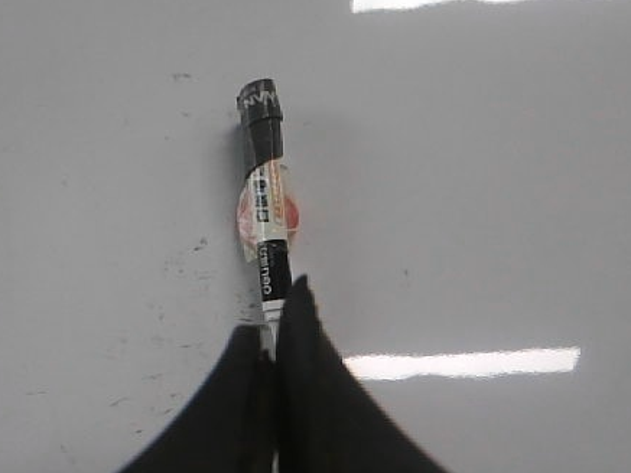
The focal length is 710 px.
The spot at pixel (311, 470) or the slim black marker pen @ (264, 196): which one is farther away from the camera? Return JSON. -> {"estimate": "slim black marker pen @ (264, 196)"}
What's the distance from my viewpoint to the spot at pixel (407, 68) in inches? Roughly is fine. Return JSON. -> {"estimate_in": 15}
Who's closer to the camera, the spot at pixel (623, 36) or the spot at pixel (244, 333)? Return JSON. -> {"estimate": "spot at pixel (244, 333)"}
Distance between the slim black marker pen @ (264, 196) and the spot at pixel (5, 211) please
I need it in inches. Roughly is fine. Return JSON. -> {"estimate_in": 5}
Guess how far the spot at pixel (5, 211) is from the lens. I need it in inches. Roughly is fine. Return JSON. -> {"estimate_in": 14}
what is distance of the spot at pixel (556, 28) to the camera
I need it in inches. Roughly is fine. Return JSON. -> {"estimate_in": 15}
